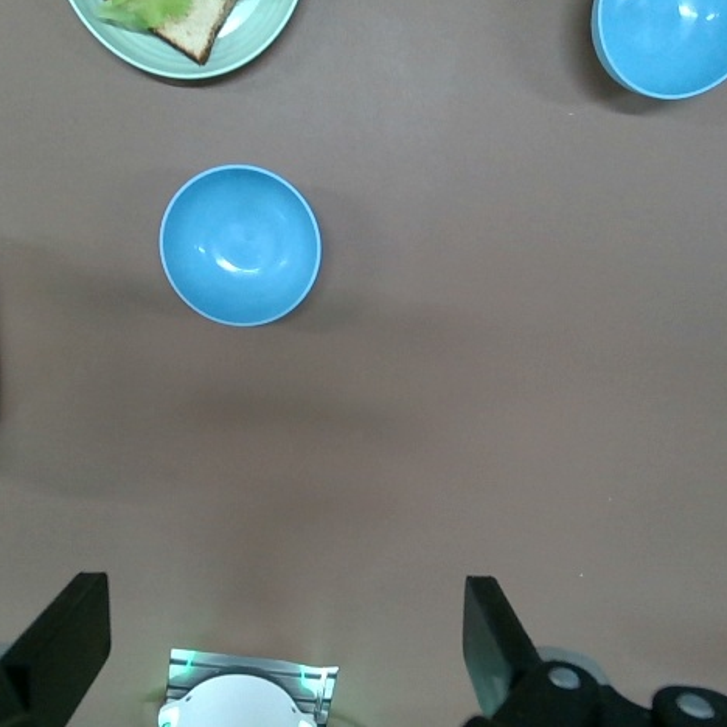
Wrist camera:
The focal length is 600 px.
right shift needed to reach the blue bowl at <238, 244>?

no

In the wrist camera's image, what's the vertical gap between the blue bowl at <238, 244> and the gripper's pointing direction? Reply in plain English.

It's 13.4 cm up.

What forward distance along the approach axis separates the fingertips from the blue bowl at <238, 244>? Reply in plain English.

Approximately 39.5 cm.

